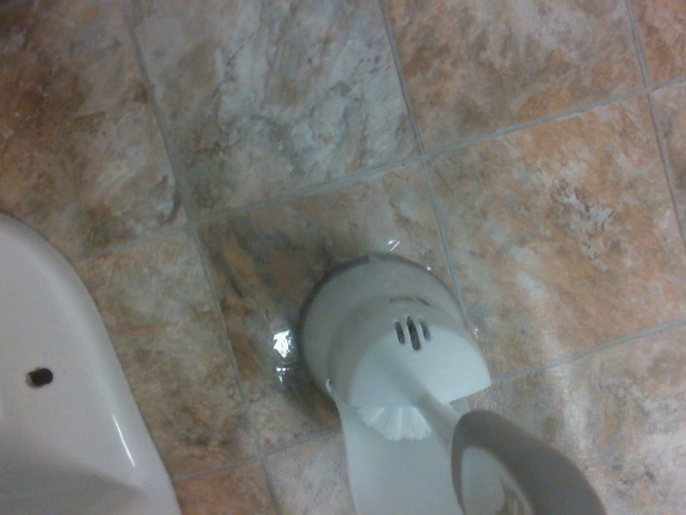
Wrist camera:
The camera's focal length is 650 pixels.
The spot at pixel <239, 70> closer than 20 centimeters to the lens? no
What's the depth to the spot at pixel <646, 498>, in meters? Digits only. 0.500
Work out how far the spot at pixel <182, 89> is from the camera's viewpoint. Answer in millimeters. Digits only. 442
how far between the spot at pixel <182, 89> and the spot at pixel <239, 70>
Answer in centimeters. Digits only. 4.0
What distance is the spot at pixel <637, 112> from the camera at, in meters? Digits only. 0.470
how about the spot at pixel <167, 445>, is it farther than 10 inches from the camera yes
